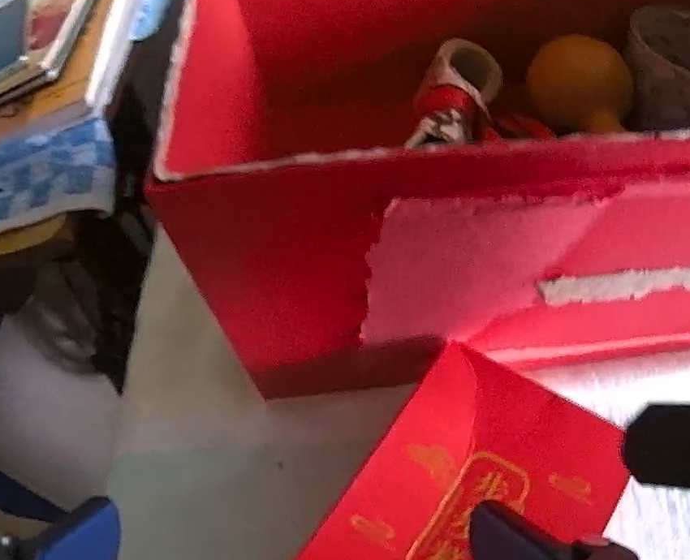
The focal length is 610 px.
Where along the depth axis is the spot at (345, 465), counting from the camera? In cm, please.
22.4 centimetres

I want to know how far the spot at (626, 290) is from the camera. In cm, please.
20.0 centimetres

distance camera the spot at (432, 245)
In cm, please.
17.3 centimetres

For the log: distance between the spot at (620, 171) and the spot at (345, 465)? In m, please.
0.145 metres

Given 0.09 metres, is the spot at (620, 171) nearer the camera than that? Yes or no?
no

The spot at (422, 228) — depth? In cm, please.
16.6 centimetres

